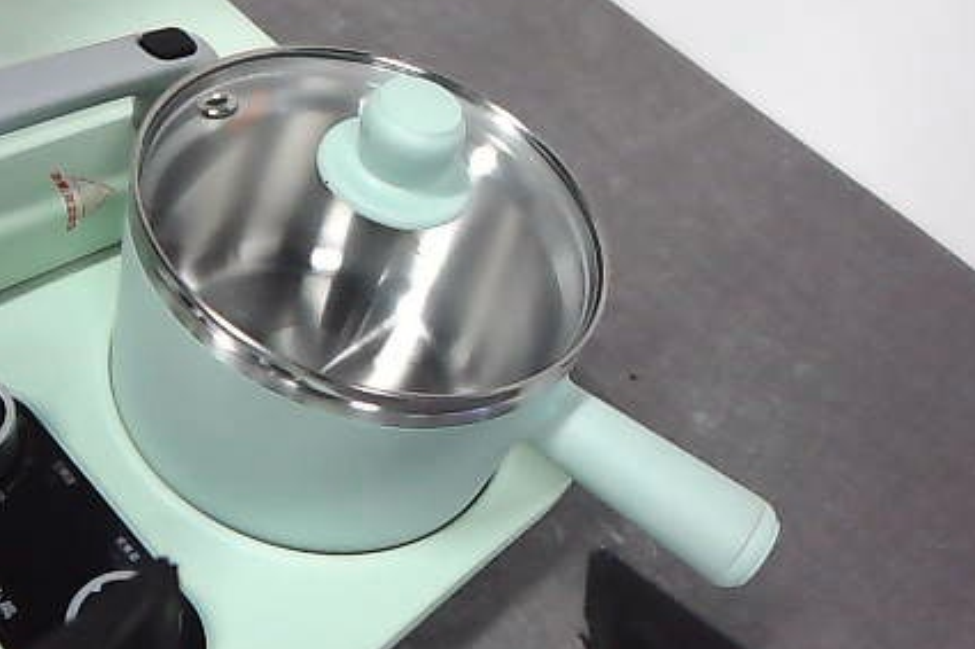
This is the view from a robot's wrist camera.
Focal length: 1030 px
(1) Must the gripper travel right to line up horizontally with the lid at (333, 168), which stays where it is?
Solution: No
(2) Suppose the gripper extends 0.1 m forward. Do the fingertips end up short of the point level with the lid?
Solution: Yes
